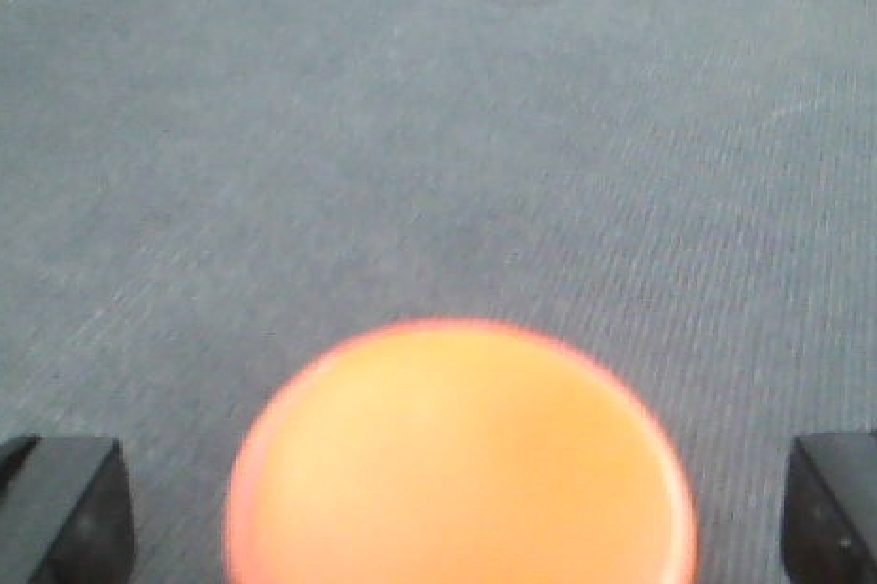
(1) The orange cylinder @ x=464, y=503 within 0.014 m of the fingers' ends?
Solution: Nope.
